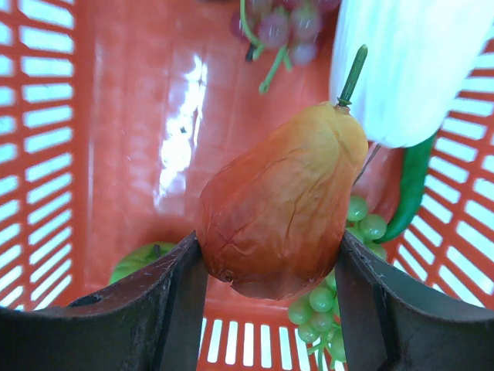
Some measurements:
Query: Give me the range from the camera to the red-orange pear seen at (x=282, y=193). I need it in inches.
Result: I'd estimate 4 in.
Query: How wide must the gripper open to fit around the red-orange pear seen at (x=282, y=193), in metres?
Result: Approximately 0.05 m.
